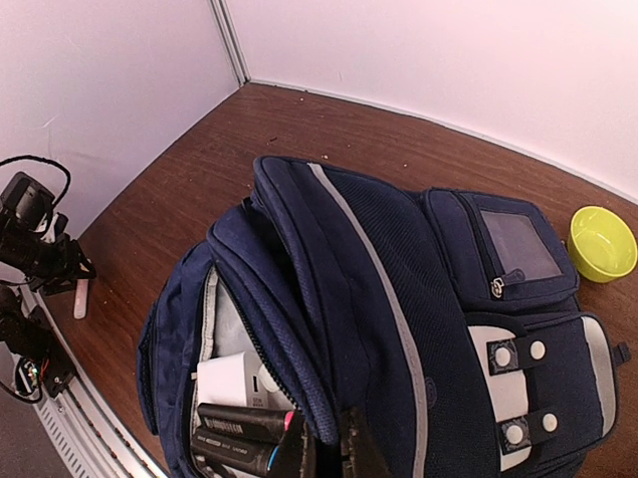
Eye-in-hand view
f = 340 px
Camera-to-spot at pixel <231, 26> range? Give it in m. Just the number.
0.716

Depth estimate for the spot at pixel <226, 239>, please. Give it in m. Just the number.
0.114

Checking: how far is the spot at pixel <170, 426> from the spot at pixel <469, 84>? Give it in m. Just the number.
0.636

